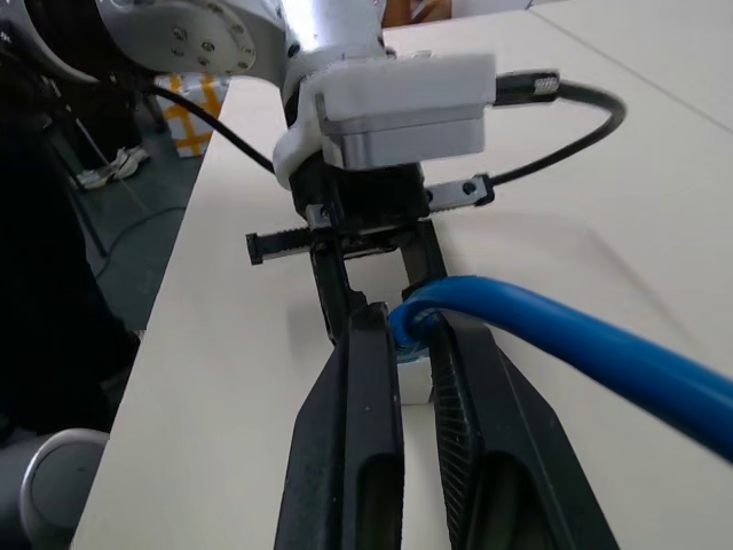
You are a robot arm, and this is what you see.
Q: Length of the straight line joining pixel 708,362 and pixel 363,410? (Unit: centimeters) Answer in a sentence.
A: Pixel 708,362 and pixel 363,410 are 19.5 cm apart.
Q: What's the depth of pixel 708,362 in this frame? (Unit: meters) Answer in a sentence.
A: The z-distance from the camera to pixel 708,362 is 0.190 m.
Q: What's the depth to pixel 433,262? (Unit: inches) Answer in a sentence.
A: The estimated depth of pixel 433,262 from the camera is 6.9 in.
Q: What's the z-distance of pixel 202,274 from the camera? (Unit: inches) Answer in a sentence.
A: From the lens, pixel 202,274 is about 10.4 in away.
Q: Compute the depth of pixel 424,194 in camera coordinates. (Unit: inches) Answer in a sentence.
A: In this image, the depth of pixel 424,194 is roughly 6.2 in.
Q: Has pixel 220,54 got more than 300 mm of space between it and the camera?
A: no
